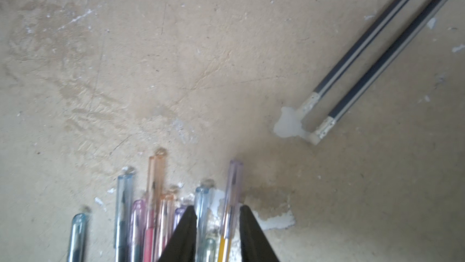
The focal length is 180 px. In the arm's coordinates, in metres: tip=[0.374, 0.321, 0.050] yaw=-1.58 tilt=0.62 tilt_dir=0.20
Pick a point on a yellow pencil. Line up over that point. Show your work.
Yellow pencil: pixel (222, 253)
Spot straight below the gripper: (224, 198)
Offset right in the picture: about -0.001 m
Offset up in the picture: about -0.034 m
Picture right, in the arm's axes = (cos(yaw), sin(yaw)) = (cos(-1.58), sin(-1.58)) = (-0.009, -1.000)
Picture up, in the arm's axes = (-sin(yaw), cos(yaw)) = (1.000, -0.009)
Move = offset right * picture right + offset up * picture up = -0.001 * (-0.009, -1.000) + (-0.034) * (1.000, -0.009) = (-0.034, 0.001) m
Target = tip + move = (0.374, 0.321) + (-0.034, 0.001) = (0.340, 0.322) m
Length of the move = sqrt((-0.034)^2 + 0.001^2) = 0.034 m
Lined up to begin with (within 0.02 m)? 0.034 >= 0.02, so no
